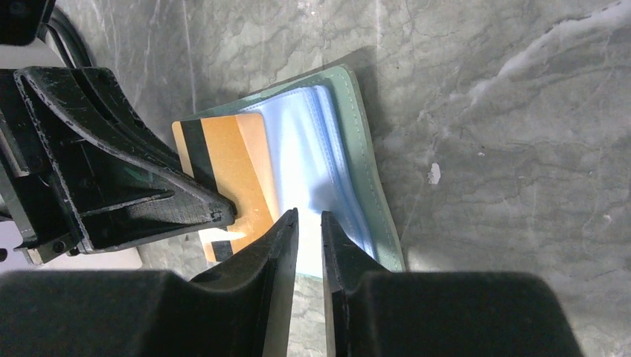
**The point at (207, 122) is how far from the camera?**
Looking through the camera, the point at (207, 122) is about 16.5 cm away.

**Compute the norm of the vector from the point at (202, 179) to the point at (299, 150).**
The estimated distance from the point at (299, 150) to the point at (202, 179) is 6.5 cm.

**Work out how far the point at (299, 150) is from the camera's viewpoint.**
The camera sees the point at (299, 150) at a depth of 14.6 cm.

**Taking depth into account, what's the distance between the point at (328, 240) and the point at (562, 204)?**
The Euclidean distance from the point at (328, 240) to the point at (562, 204) measures 7.2 cm.

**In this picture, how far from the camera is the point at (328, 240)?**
The z-distance from the camera to the point at (328, 240) is 10.3 cm.

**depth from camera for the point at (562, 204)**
Relative to the camera, the point at (562, 204) sits at a depth of 9.7 cm.

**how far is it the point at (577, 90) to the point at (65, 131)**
The point at (577, 90) and the point at (65, 131) are 22.1 cm apart.

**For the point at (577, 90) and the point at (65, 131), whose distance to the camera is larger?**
Given the point at (577, 90) and the point at (65, 131), the farther one from the lens is the point at (65, 131).

